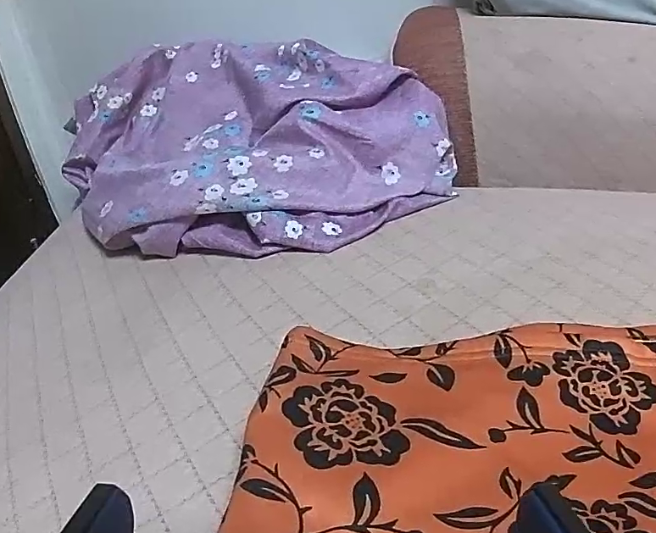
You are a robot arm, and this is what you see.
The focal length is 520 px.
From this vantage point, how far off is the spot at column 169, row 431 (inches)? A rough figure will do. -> 14
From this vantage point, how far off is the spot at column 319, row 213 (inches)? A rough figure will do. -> 22
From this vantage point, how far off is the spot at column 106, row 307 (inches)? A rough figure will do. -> 20
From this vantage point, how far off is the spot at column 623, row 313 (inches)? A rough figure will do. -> 15
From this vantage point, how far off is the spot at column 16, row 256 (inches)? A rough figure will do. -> 40
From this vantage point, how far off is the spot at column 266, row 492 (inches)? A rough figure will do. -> 10
